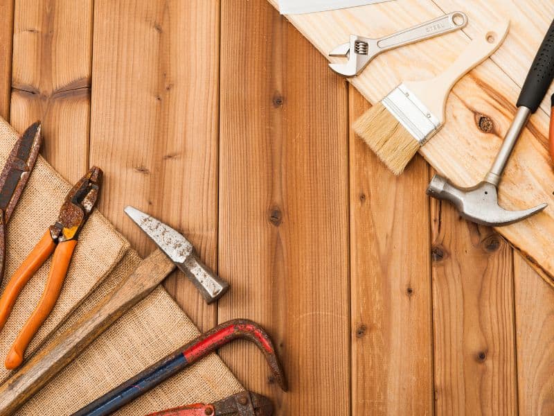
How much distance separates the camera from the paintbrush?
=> 92.2 cm.
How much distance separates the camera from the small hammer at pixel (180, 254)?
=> 91.3 cm.
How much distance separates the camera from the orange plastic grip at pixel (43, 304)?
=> 91.1 cm.
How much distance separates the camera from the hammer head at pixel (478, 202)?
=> 90.0 cm.
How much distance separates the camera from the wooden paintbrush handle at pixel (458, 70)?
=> 92.5 cm.
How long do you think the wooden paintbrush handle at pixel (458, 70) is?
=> 12.9 cm.
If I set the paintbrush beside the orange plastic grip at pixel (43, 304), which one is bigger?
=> The paintbrush.
